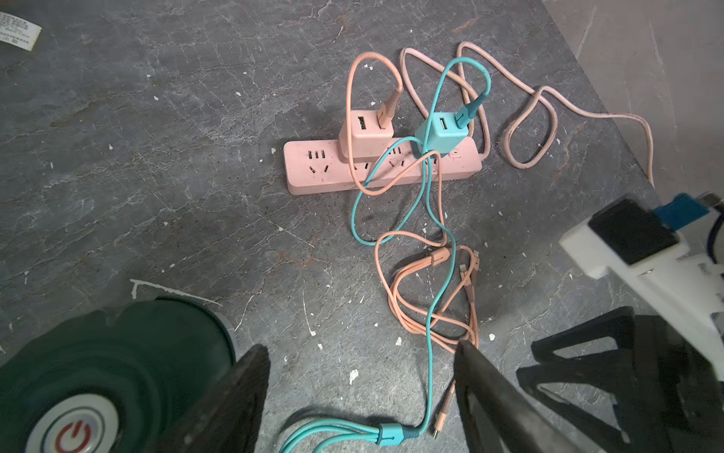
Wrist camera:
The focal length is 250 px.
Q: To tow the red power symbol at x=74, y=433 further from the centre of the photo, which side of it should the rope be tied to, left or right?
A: left
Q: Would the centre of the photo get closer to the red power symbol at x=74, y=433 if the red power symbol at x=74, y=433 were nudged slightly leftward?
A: no
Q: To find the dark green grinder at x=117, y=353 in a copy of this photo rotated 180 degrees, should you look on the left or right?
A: right
